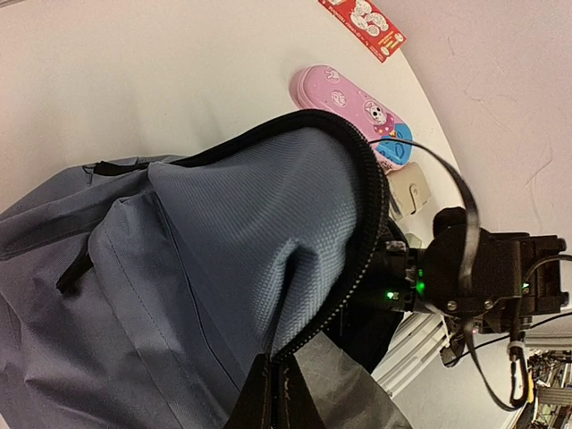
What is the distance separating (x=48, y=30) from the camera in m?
0.306

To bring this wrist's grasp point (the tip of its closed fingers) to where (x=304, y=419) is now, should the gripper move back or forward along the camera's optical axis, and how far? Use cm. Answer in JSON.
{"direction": "back", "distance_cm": 3.6}

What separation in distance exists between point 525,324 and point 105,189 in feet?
1.315

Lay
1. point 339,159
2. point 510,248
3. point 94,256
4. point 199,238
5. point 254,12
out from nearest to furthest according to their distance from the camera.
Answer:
point 339,159 < point 199,238 < point 510,248 < point 94,256 < point 254,12

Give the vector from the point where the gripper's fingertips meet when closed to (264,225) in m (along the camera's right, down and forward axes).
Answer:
(-0.005, -0.046, 0.007)

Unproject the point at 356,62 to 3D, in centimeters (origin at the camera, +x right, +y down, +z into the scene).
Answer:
(15.3, -28.8, 53.9)

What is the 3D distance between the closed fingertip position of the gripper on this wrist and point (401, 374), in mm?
422

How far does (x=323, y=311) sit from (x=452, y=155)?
0.662 metres

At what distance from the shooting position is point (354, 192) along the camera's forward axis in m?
0.095

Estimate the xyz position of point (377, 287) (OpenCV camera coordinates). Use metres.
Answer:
(0.078, 0.062, 0.227)

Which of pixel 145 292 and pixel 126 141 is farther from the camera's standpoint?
pixel 126 141

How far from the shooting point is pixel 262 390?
0.069 m

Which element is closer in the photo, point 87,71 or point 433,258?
point 433,258

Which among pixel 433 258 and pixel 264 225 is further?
pixel 433 258

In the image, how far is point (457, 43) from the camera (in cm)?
53.2

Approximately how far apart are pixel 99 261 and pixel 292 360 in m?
0.245

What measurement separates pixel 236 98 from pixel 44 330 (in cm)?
37.2

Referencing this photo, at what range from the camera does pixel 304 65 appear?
47.7 centimetres

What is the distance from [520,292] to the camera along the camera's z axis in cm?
14.1

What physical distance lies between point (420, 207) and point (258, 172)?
1.509 ft

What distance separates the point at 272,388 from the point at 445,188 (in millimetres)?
612

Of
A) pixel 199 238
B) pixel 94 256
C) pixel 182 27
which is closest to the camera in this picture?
pixel 199 238

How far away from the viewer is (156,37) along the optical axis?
14.84 inches

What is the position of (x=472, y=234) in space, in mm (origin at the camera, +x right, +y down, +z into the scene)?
(112, 15, 151)

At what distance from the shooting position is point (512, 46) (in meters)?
0.429

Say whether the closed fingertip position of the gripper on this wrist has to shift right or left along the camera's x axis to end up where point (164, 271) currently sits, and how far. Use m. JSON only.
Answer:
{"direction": "left", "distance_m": 0.112}

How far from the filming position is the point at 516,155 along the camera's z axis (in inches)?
20.04
